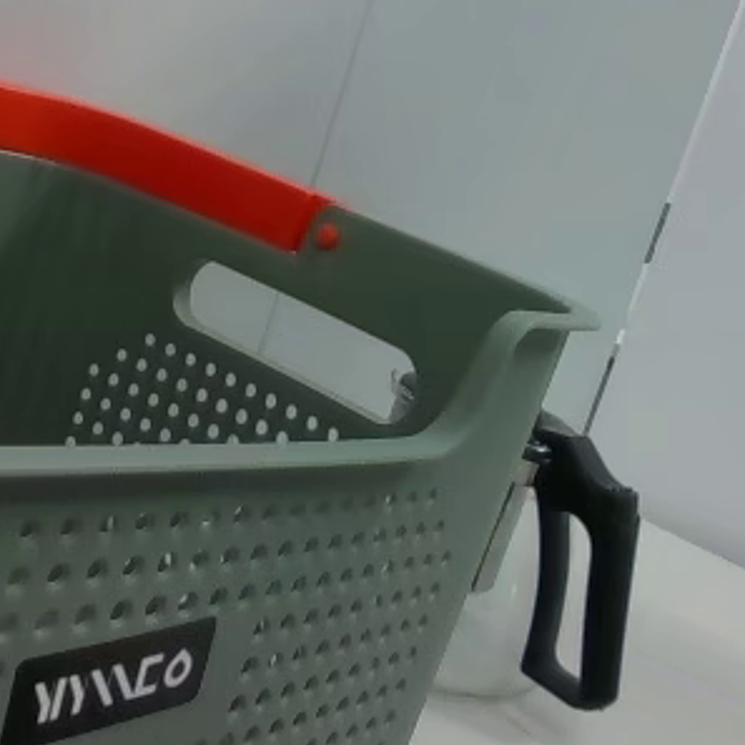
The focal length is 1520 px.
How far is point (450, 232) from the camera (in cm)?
85.6
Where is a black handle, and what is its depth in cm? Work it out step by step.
Pixel: (575, 485)
Endpoints: (574, 705), (589, 440)
Size in the image = √((589 − 574)² + (705 − 440)²) = 265 px
Real size ≈ 10.8 cm
Depth = focal length × real size / size in the image = 1520 × 10.8 / 265 = 61.9 cm
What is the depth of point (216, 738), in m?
0.370
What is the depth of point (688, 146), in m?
1.032
